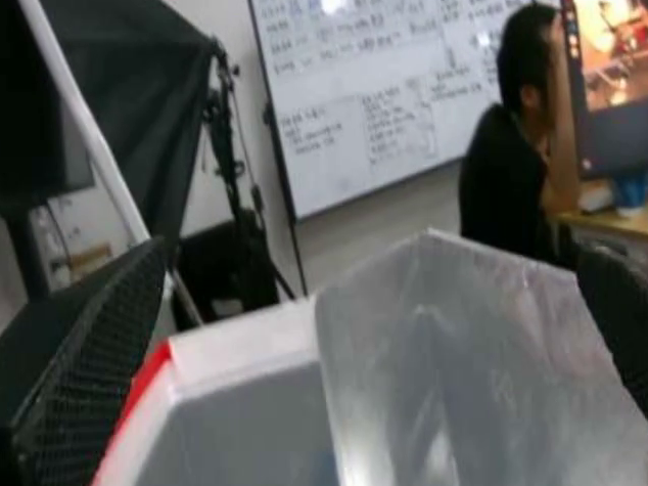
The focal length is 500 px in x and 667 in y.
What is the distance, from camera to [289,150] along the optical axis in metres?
2.34

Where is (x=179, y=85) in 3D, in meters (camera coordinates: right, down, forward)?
(-0.346, -0.281, 1.168)

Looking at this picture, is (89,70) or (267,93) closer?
(89,70)

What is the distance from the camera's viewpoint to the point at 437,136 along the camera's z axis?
8.146ft

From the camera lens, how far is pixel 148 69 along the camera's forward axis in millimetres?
1131

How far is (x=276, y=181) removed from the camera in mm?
2447

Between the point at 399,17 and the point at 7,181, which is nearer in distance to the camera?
the point at 7,181

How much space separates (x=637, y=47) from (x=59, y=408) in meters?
1.33

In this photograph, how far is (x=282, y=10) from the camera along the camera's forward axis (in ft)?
7.40

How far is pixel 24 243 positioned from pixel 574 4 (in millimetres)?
1338

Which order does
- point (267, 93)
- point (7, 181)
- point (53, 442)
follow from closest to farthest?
1. point (53, 442)
2. point (7, 181)
3. point (267, 93)

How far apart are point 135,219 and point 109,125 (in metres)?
0.16

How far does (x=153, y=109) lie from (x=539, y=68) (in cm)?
104.3

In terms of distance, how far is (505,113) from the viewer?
151.0 cm

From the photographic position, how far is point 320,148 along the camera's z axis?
2.37 m

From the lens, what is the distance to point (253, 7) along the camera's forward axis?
7.324ft

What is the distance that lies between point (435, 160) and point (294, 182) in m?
0.73

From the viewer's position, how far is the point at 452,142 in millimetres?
2504

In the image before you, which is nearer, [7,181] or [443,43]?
[7,181]

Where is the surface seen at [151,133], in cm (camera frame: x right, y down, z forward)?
(-39.4, -18.7, 112.1)

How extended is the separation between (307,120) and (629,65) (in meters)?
1.45

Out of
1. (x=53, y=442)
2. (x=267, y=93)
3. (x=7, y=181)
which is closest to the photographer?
(x=53, y=442)

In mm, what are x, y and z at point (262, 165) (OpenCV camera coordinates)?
(-308, -287, 2423)
